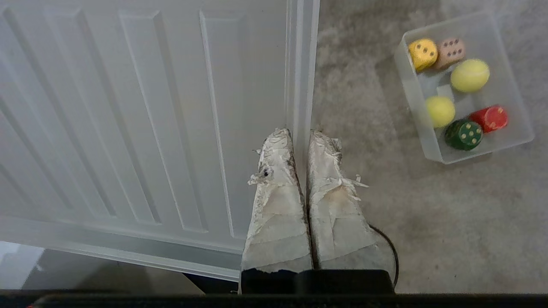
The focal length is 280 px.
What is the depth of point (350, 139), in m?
0.59
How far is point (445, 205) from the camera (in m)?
0.57
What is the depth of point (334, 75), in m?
0.60
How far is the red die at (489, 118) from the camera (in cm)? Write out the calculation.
True size ≈ 5.4 cm
Edges: (478, 123), (506, 113)
Apparent size = √((506 - 478)² + (123 - 113)²) = 30 px
Distance from the camera = focal length · true size / apparent size = 280 · 5.4 / 30 = 50.4 cm
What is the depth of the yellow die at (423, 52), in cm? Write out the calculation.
True size ≈ 5.6 cm
Edges: (419, 39), (428, 66)
Apparent size = √((428 - 419)² + (66 - 39)²) = 28 px
Distance from the camera = focal length · true size / apparent size = 280 · 5.6 / 28 = 56.0 cm
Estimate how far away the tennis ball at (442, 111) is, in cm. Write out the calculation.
True size ≈ 5.9 cm
Edges: (436, 96), (447, 124)
Apparent size = √((447 - 436)² + (124 - 96)²) = 30 px
Distance from the camera = focal length · true size / apparent size = 280 · 5.9 / 30 = 55.1 cm
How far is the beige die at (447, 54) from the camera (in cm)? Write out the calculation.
True size ≈ 4.8 cm
Edges: (440, 42), (453, 63)
Apparent size = √((453 - 440)² + (63 - 42)²) = 25 px
Distance from the camera = focal length · true size / apparent size = 280 · 4.8 / 25 = 53.8 cm
